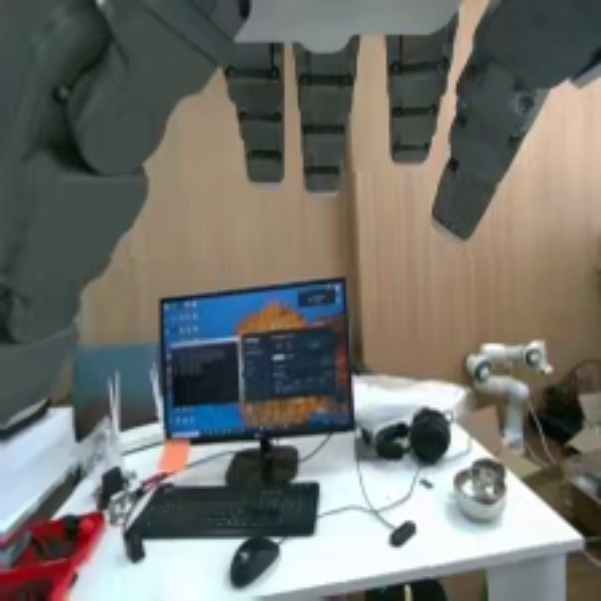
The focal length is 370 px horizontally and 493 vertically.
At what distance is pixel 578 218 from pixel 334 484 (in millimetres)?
2802

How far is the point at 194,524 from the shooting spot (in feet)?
2.799

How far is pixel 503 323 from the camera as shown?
272.3 cm

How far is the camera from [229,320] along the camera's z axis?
106.9 centimetres

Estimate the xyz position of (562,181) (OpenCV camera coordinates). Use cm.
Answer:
(193.1, -66.7, 273.2)

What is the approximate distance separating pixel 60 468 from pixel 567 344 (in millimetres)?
3269

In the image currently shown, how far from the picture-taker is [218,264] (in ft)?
9.002

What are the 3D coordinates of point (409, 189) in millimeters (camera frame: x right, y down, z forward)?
(731, -579, 2567)

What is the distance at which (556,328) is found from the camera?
2.797 metres

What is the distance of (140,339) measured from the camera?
2727 mm

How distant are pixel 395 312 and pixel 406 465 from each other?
1.638m

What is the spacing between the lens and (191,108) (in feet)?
8.727

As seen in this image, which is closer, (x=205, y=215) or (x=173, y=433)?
(x=173, y=433)

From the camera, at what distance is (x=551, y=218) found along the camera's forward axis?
2.736m

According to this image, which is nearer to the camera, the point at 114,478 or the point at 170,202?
the point at 114,478

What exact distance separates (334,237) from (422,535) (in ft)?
7.071

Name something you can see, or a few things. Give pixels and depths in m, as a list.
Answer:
- monitor [258, 360]: 1.055 m

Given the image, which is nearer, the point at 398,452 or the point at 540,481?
the point at 398,452
